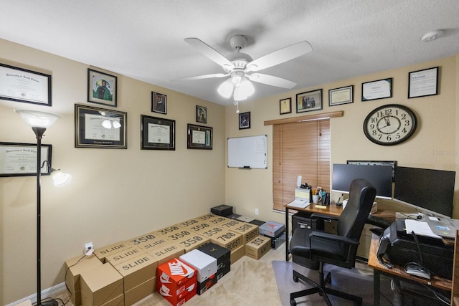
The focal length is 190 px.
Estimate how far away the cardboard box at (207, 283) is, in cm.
194.1
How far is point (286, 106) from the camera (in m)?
3.06
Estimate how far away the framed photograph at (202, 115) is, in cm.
336.1
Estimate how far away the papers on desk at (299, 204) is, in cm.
247.1
